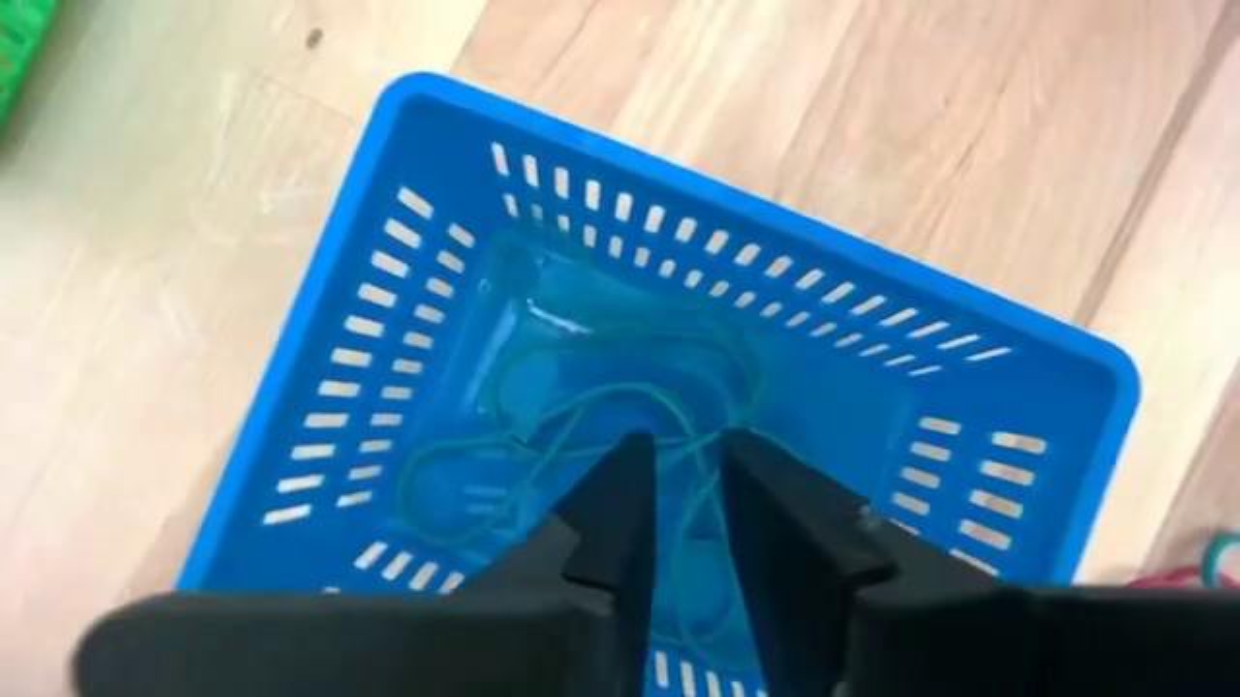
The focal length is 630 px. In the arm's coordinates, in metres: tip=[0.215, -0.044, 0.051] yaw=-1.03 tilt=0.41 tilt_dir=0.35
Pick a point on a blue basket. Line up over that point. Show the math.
Blue basket: at (562, 297)
Going straight down, the gripper lands at: (645, 436)
Gap right in the image ≈ -0.022 m
Gap up in the image ≈ 0.037 m
Image right, in the arm's axes = (cos(yaw), sin(yaw)) = (cos(-1.03), sin(-1.03)) = (0.515, -0.857)
Image up, in the arm's axes = (-sin(yaw), cos(yaw)) = (0.857, 0.515)
Move = gap right × image right + gap up × image up = -0.022 × (0.515, -0.857) + 0.037 × (0.857, 0.515) = (0.020, 0.038) m
Goal = tip + move = (0.215, -0.044) + (0.020, 0.038) = (0.235, -0.006) m
Length of the move = √(0.020² + 0.038²) = 0.043 m
Lined up to begin with (within 0.02 m)? 0.043 ≥ 0.02, so no
